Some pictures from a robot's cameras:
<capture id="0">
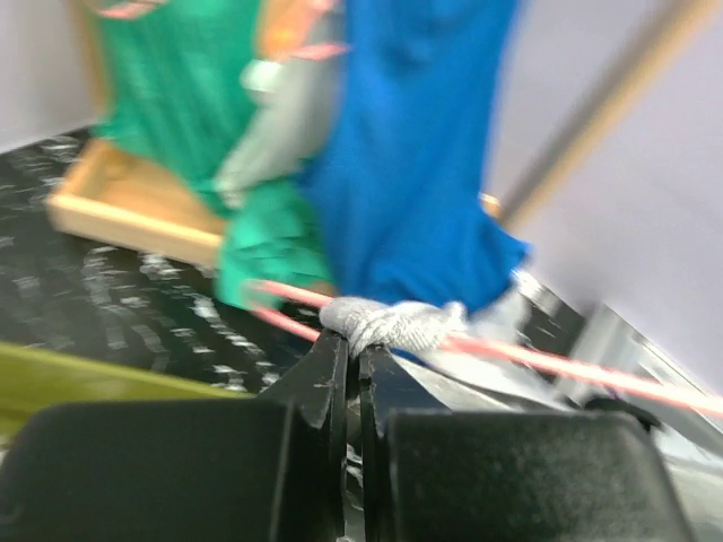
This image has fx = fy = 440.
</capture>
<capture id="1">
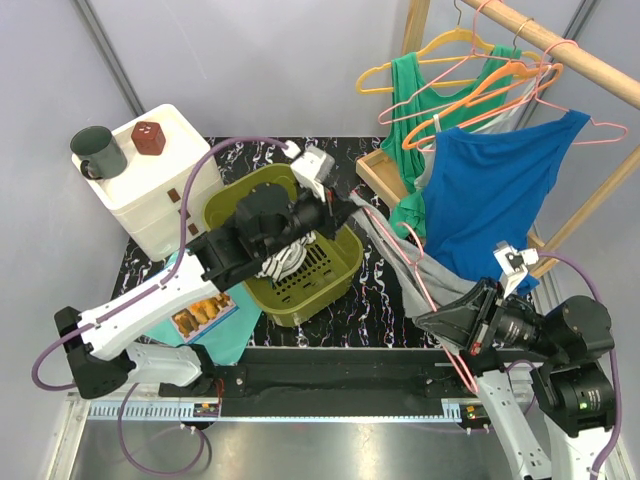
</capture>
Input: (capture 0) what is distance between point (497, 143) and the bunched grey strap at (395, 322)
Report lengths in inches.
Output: 25.1 in
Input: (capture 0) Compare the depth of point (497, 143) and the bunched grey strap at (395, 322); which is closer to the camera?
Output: the bunched grey strap at (395, 322)
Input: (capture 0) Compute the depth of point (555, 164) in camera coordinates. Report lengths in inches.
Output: 19.3 in
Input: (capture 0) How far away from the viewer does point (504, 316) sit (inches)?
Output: 24.9 in
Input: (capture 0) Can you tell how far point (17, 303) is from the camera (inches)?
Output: 18.8 in
